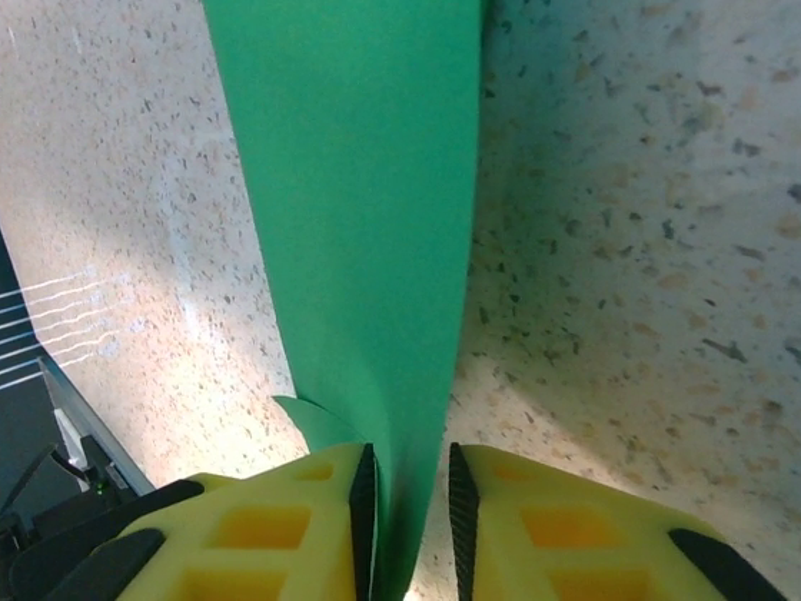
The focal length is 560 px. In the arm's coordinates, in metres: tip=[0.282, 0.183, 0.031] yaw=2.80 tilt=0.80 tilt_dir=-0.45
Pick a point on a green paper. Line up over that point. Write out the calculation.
Green paper: pixel (346, 15)
Where the gripper would land: (437, 453)
Error right in the image ≈ -0.036 m
Error up in the image ≈ 0.071 m
Image right, in the arm's axes = (cos(yaw), sin(yaw)) = (cos(2.80), sin(2.80)) = (-0.942, 0.335)
Image up, in the arm's axes = (-sin(yaw), cos(yaw)) = (-0.335, -0.942)
Move = error right × image right + error up × image up = -0.036 × (-0.942, 0.335) + 0.071 × (-0.335, -0.942) = (0.010, -0.079) m
Target = tip + move = (0.282, 0.183) + (0.010, -0.079) = (0.292, 0.104) m
Distance to move = √(0.010² + (-0.079)²) = 0.080 m
Lined up to begin with (within 0.02 m)? 0.080 ≥ 0.02, so no
